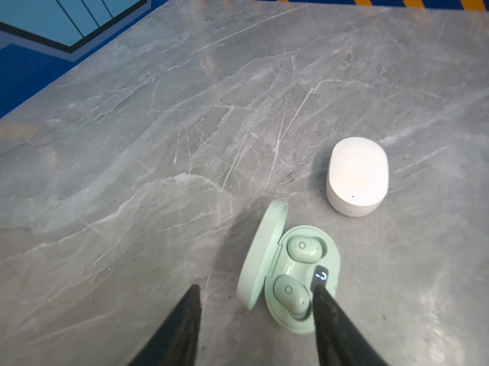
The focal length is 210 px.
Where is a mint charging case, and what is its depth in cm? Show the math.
Location: (268, 262)
Edges: (250, 247), (335, 291)
Size in the image = sqrt((335 - 250)^2 + (291 - 247)^2) = 96 px
True size ≈ 5.6 cm
Depth = focal length * true size / size in the image = 210 * 5.6 / 96 = 12.2 cm
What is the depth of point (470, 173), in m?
0.165
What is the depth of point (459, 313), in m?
0.122
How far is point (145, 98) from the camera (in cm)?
28.0
